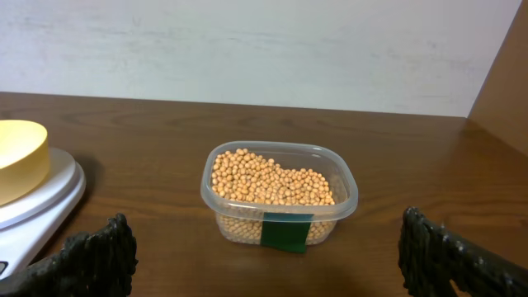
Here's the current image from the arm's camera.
Q1. Moving the scale located at (34, 214) away from the photo's centre by pulling: which side is the puller on, right or left? Answer in JSON.
A1. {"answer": "left"}

Q2. Which way, left or right, is the correct direction to pan the camera to centre the scale located at (34, 214)? Answer in JSON.
A2. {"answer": "left"}

